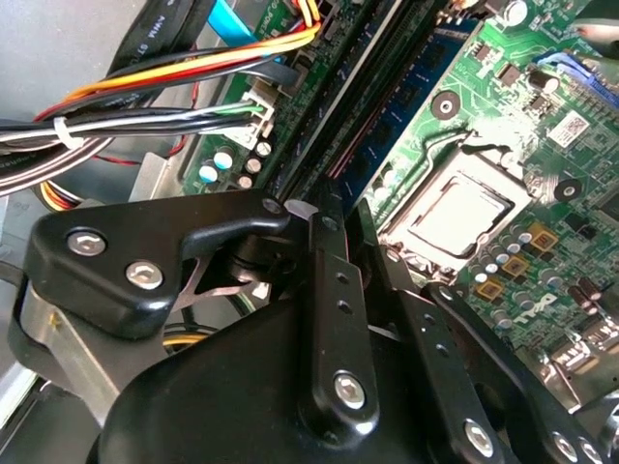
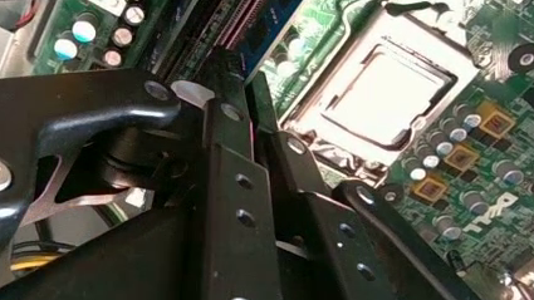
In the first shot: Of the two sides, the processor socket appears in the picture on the right.
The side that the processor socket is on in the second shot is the right.
